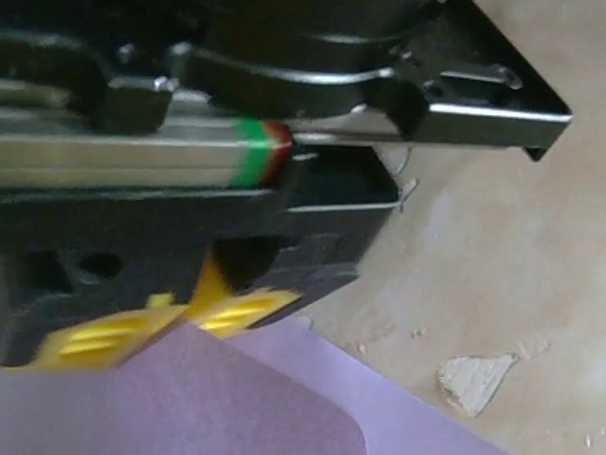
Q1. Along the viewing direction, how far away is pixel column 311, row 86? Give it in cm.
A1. Around 7.6 cm.

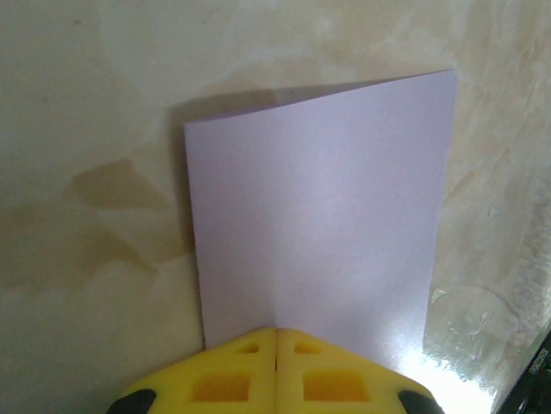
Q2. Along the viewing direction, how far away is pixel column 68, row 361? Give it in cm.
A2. Around 6.1 cm.

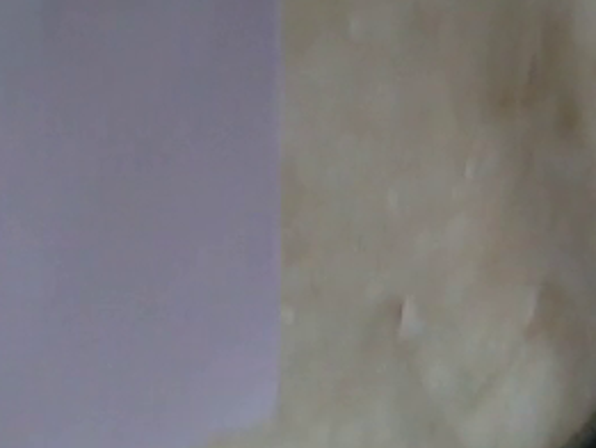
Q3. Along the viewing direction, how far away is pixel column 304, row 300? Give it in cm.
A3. Around 24.4 cm.

